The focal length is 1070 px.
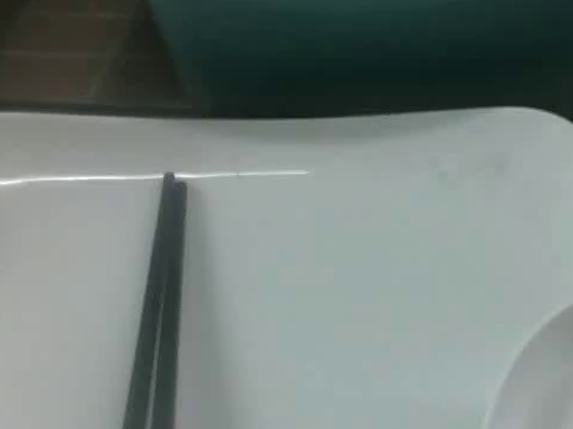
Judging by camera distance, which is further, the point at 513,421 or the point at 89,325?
the point at 89,325

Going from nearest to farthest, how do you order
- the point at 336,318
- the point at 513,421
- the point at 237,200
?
1. the point at 513,421
2. the point at 336,318
3. the point at 237,200

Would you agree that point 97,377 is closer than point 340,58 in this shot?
Yes

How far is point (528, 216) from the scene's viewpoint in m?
0.35

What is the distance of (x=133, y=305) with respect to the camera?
0.34 meters

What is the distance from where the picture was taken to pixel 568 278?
330mm

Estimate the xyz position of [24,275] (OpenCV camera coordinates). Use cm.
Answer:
(-8.1, 2.0, 35.1)

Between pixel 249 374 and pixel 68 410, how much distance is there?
0.05 meters

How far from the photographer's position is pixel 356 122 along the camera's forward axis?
1.288 ft

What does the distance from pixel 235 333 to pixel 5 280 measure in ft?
0.25

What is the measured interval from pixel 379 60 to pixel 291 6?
0.139 ft

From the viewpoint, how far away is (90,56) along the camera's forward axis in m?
0.47

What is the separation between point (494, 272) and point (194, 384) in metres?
0.10

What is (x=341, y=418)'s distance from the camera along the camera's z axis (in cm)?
29.4

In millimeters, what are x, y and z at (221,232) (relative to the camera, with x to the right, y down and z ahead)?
(-21, 6, 361)

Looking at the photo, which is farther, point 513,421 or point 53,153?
point 53,153

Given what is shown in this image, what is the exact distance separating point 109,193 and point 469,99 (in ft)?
0.48

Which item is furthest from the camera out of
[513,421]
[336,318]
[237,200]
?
[237,200]

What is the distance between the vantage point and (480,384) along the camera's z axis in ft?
0.98

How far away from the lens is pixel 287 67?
418 mm

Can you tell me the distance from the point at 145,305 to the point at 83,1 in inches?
8.46

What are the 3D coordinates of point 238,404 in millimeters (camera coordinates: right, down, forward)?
(-13, 53, 302)

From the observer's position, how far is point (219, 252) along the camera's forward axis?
0.35m
